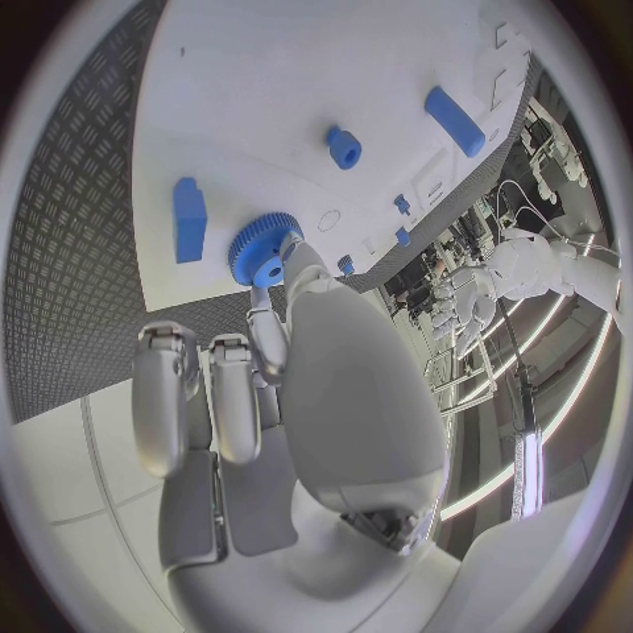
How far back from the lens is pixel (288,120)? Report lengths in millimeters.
Estimated at 62 millimeters.

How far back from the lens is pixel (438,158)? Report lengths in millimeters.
Estimated at 134 millimeters.

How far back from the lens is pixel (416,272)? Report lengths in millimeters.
Estimated at 1725 millimeters.

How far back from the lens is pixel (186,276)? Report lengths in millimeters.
Estimated at 111 millimeters.

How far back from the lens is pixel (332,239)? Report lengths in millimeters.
Estimated at 188 millimeters.

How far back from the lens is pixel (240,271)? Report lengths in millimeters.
Estimated at 118 millimeters.

